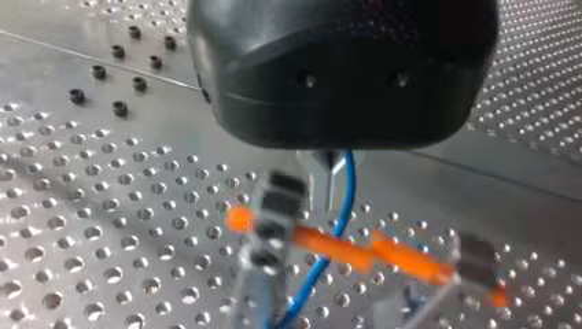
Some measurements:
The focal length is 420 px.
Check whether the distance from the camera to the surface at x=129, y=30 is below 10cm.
no
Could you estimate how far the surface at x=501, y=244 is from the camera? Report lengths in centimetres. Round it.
It's about 29cm away.
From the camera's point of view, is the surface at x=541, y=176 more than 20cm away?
yes
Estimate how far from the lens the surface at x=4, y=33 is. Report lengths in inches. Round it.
About 12in.
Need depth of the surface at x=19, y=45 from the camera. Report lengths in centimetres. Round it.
That's 31cm.
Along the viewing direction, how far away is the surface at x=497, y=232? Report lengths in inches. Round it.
Roughly 12in from the viewpoint.
